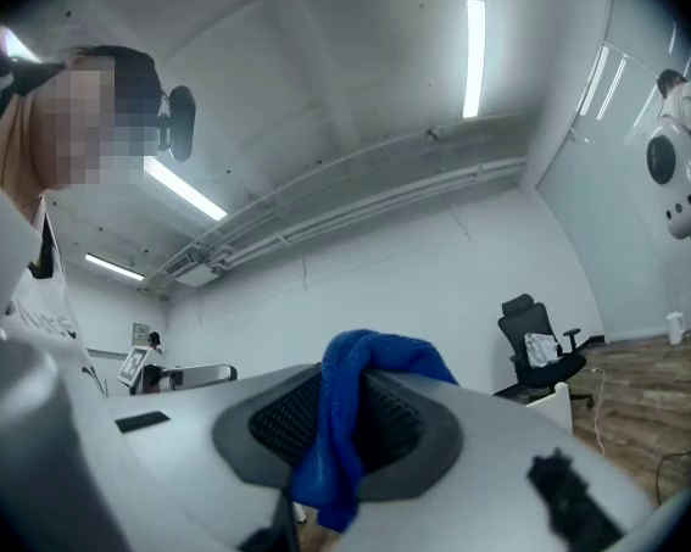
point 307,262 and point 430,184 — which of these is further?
point 307,262

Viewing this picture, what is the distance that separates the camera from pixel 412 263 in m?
2.443

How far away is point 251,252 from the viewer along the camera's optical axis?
2.728 m

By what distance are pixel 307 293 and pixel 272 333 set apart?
857mm

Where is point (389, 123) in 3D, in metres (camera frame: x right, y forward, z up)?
(0.665, 2.254, 2.293)

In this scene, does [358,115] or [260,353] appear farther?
[260,353]

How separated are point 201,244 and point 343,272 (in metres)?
2.567

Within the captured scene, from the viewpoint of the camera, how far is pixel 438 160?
2.572 m

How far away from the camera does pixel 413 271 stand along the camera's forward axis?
2407 millimetres

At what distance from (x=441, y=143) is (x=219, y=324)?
4958mm

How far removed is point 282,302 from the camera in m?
2.830

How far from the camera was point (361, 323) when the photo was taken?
2.383 metres

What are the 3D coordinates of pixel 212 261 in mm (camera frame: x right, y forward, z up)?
(-2353, 2831, 256)

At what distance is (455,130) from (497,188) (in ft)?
3.816

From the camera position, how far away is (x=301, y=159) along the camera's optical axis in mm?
2525

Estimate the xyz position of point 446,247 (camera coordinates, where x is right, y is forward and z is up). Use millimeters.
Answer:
(1414, 2368, 390)

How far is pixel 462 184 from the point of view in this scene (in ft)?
7.199

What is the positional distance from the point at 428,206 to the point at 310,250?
204.8cm

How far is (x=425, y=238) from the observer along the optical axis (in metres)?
2.504

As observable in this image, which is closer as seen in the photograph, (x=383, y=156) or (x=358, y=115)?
(x=358, y=115)

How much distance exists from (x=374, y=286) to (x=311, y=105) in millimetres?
2580
